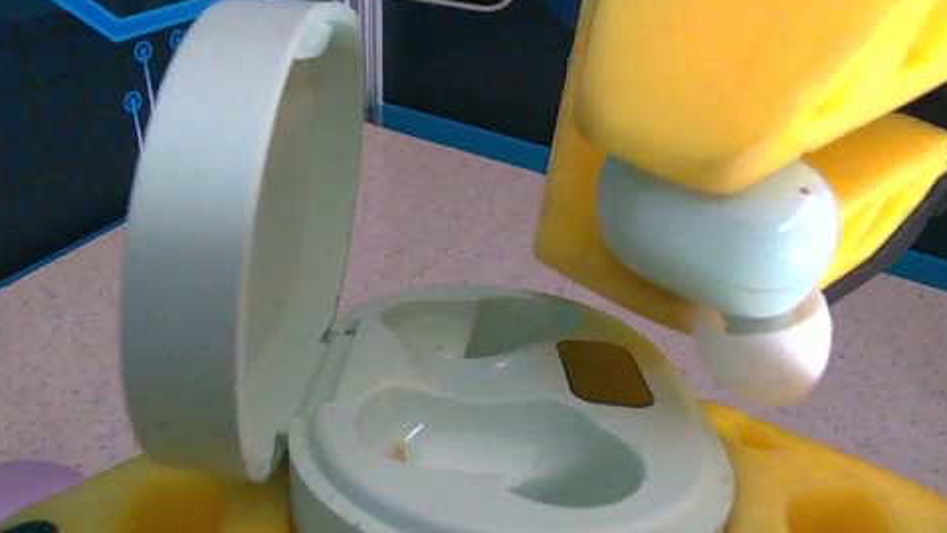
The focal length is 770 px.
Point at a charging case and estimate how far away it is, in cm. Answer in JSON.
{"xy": [452, 474], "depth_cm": 5.7}
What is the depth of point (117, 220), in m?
0.657
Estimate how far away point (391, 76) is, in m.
0.886
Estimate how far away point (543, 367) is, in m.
0.077
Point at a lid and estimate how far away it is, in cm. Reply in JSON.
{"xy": [246, 177], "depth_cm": 4.9}
